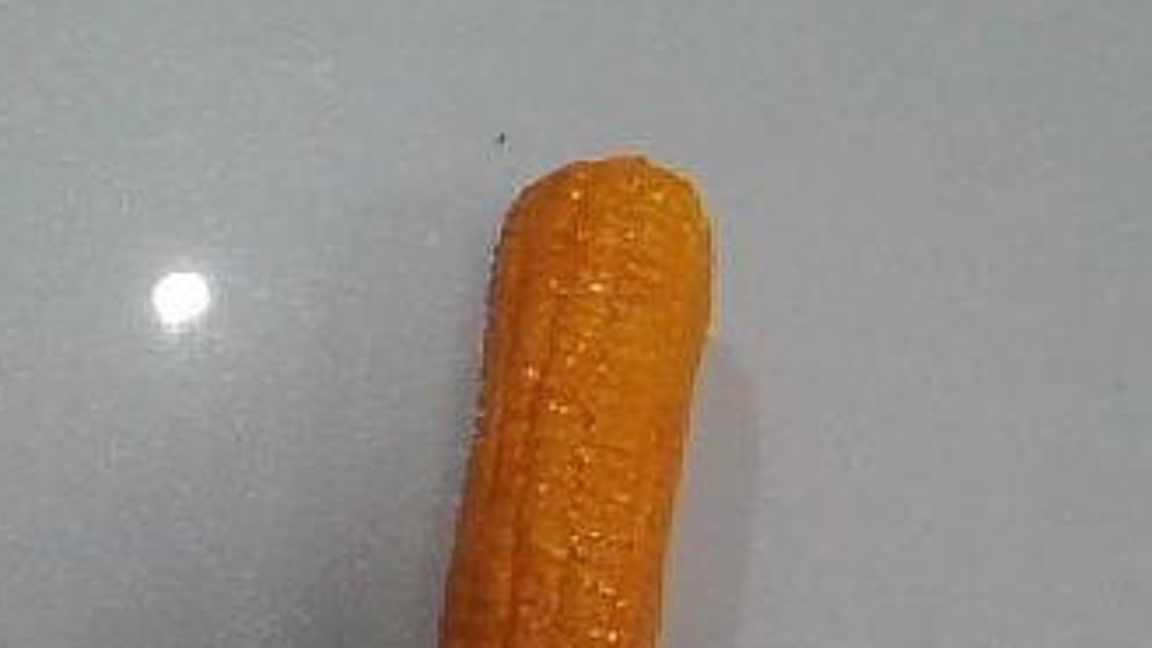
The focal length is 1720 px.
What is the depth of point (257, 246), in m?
0.39
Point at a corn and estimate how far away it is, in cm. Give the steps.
Pixel: (593, 341)
Endpoints: (468, 490), (669, 520)
Size in the image = √((669 - 468)² + (520 - 490)²) = 203 px
Physical size ≈ 3.7 cm
Depth = focal length × physical size / size in the image = 1720 × 3.7 / 203 = 31.3 cm
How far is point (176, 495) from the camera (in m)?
0.36
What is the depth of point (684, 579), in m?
0.34
